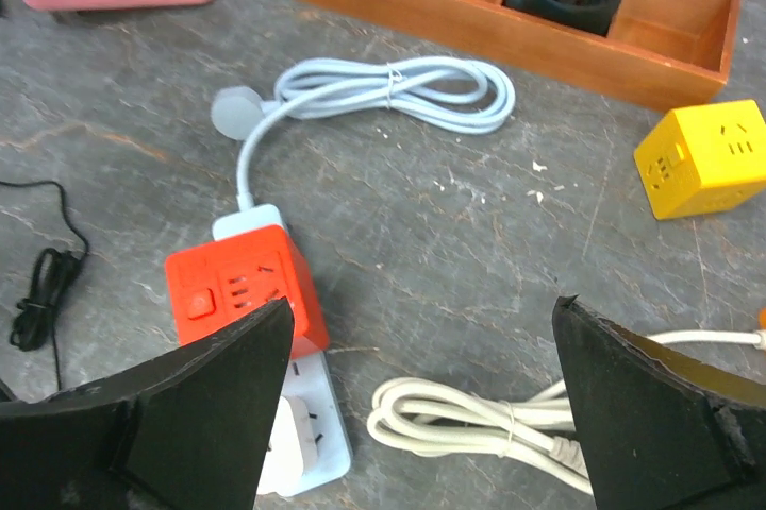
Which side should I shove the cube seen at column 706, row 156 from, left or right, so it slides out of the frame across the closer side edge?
left
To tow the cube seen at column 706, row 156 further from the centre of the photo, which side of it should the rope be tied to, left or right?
right
